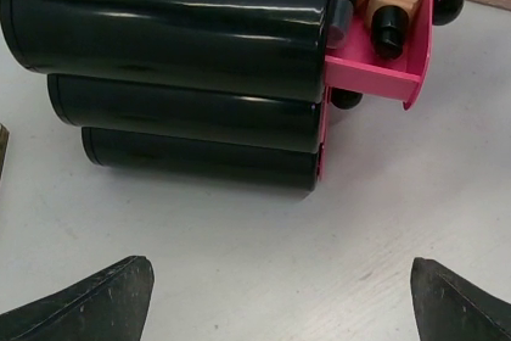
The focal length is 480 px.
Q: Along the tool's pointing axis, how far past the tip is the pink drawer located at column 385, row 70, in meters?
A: 0.161 m.
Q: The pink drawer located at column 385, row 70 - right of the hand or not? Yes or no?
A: Yes
